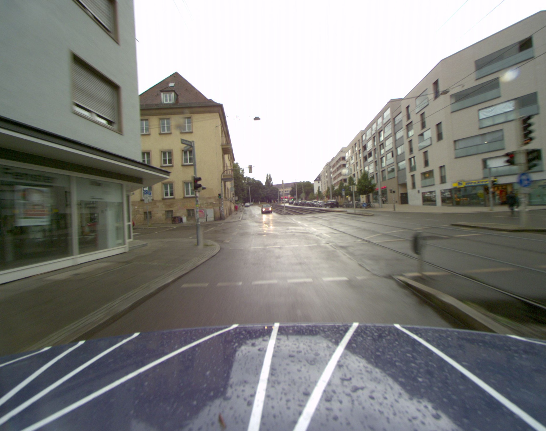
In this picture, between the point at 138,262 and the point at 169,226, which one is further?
the point at 169,226

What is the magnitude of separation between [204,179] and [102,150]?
2015cm

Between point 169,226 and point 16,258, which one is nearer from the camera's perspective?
point 16,258

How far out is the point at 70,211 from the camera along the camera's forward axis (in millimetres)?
6038

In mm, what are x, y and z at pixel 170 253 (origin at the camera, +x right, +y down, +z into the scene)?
(-3596, 1329, 8327)

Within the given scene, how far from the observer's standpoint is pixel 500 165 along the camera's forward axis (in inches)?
982

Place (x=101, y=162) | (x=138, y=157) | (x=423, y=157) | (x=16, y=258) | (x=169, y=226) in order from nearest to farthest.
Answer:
(x=101, y=162) → (x=16, y=258) → (x=138, y=157) → (x=169, y=226) → (x=423, y=157)

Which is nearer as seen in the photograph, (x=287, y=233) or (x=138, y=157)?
(x=138, y=157)

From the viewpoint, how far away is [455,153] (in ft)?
92.4

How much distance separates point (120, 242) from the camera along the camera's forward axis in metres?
7.87

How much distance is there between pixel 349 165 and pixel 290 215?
5979cm

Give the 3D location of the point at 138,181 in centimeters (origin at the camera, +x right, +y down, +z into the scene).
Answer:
(-515, -133, 900)

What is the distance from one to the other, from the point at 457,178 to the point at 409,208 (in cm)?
913

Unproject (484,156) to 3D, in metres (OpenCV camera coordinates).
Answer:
(24.44, -6.84, 26.24)

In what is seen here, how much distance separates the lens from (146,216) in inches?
1073

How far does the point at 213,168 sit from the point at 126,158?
1920cm

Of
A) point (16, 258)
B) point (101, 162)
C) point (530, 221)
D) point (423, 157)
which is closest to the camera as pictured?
point (101, 162)

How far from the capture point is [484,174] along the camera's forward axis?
26096mm

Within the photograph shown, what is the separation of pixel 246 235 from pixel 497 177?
29107 millimetres

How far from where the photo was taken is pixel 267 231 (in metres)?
15.2

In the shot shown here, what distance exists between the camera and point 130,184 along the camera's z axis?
27.7 ft

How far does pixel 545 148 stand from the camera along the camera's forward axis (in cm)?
2211

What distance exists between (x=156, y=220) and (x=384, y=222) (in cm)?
2404
